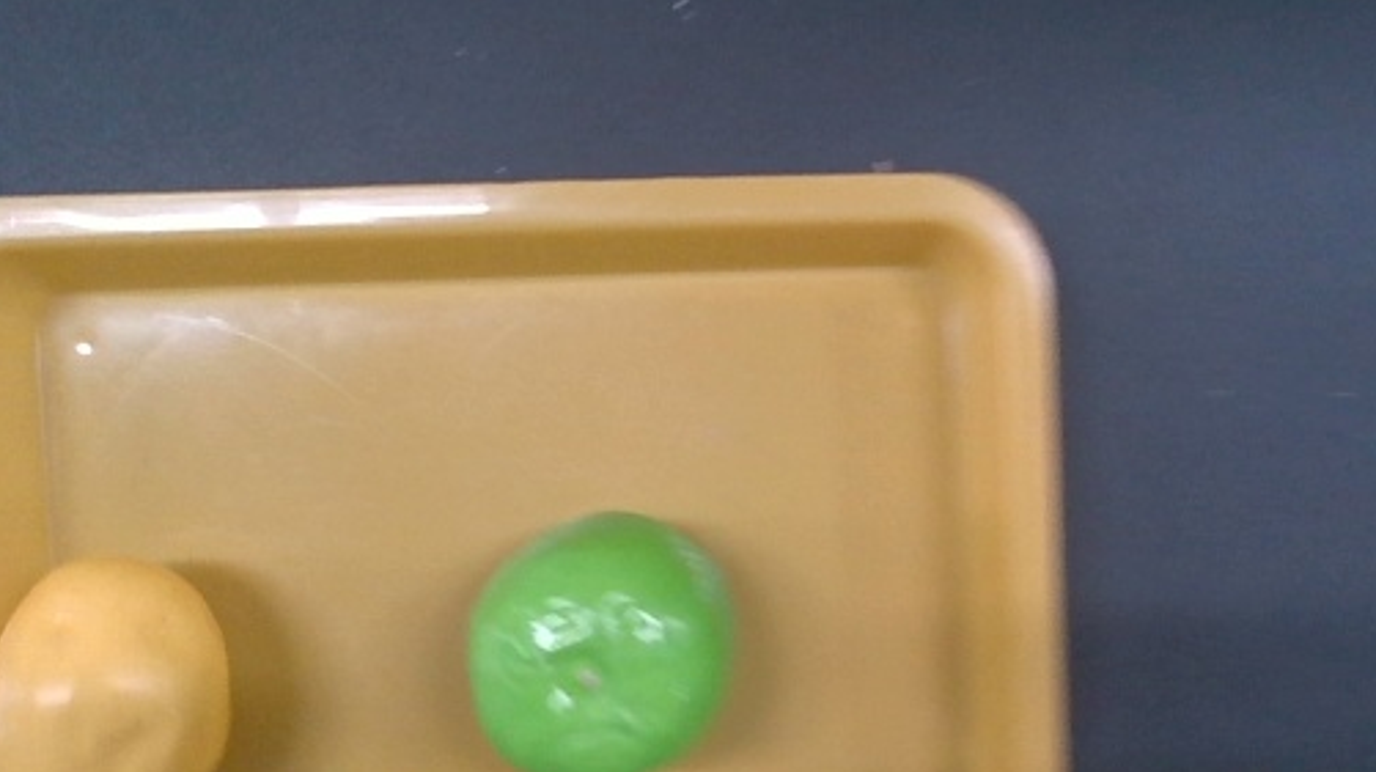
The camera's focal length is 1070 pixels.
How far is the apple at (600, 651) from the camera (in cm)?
29.0
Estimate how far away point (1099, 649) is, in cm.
35.6
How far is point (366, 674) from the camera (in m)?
0.333
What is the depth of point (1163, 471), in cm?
35.5
